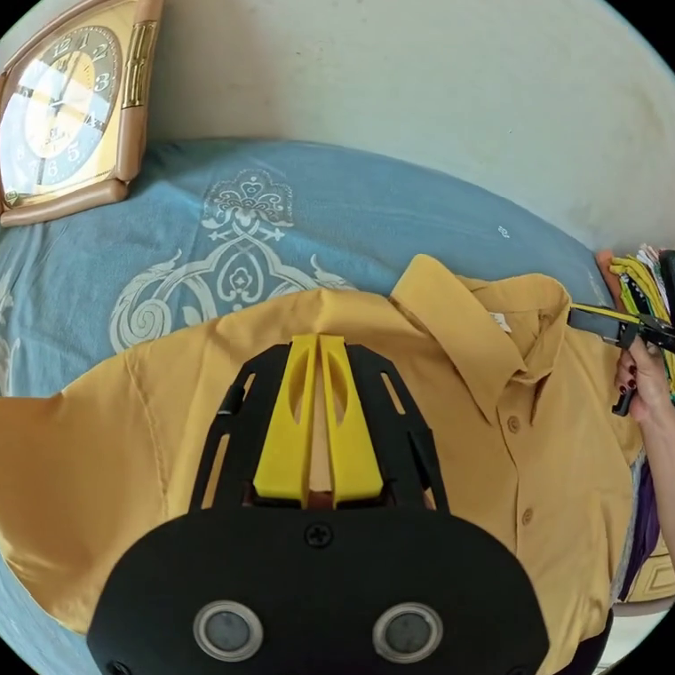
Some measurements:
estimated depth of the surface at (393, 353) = 10 inches
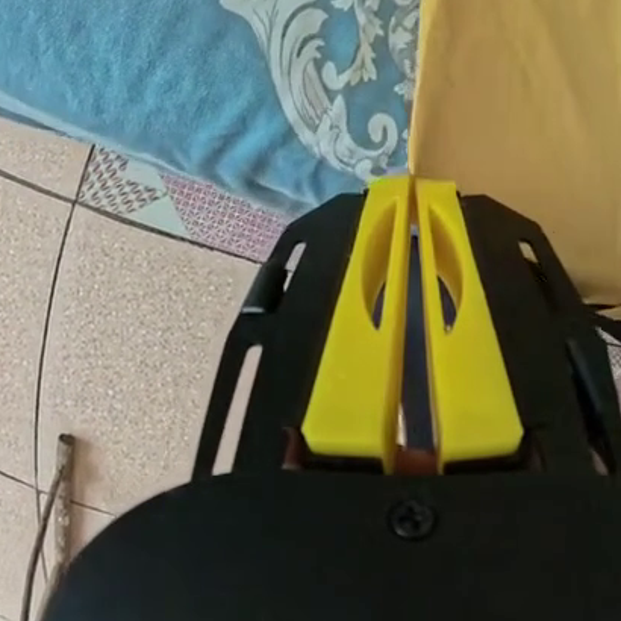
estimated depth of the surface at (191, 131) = 11 inches
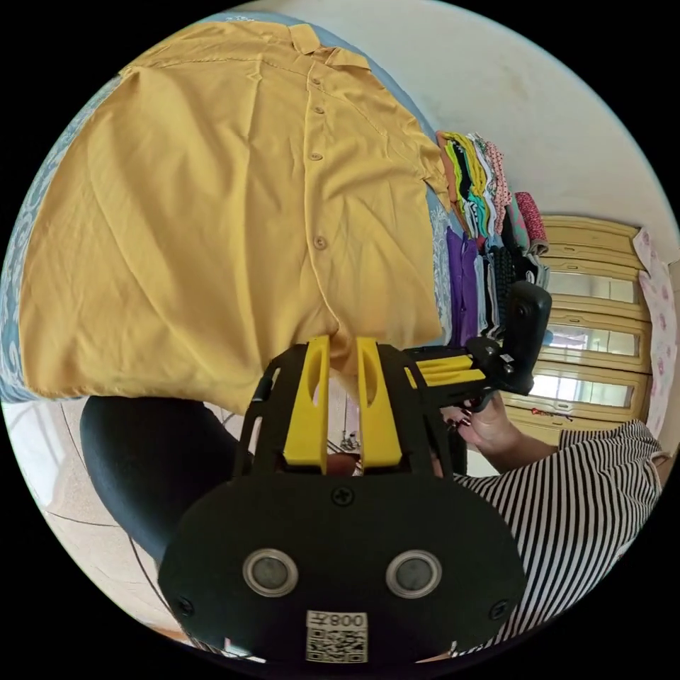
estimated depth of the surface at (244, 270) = 7 inches
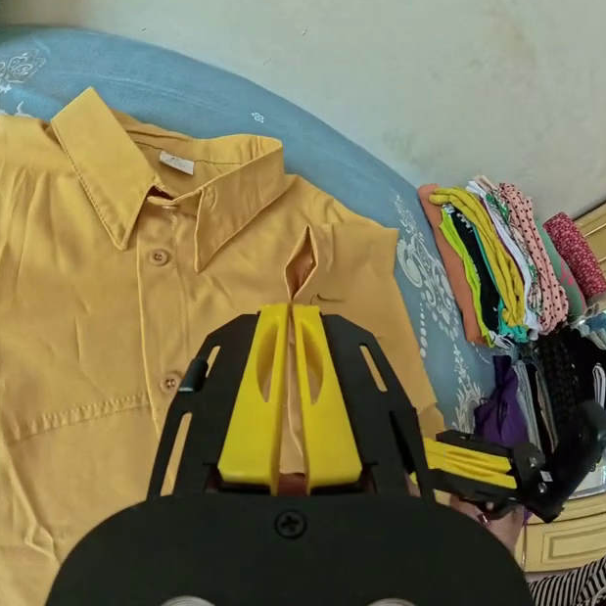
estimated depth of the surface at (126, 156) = 9 inches
